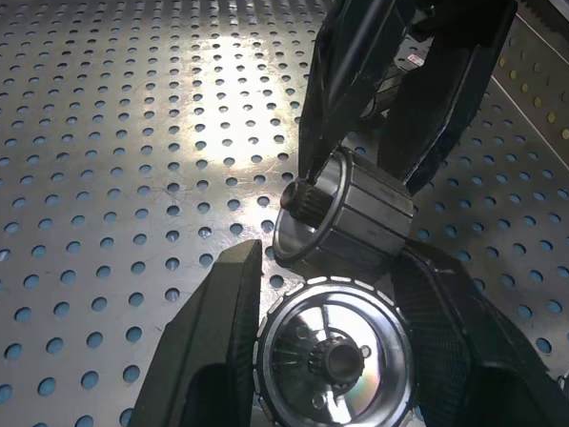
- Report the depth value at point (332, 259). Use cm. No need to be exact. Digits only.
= 9
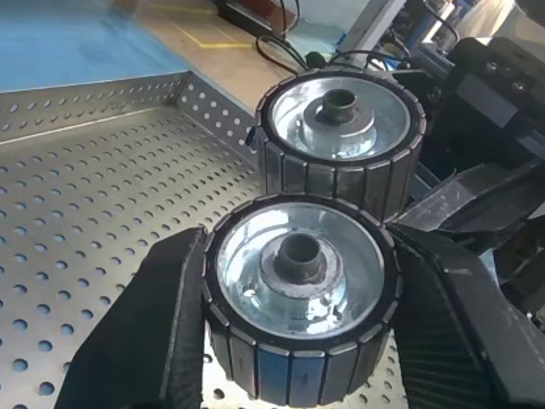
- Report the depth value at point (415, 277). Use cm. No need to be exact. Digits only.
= 9
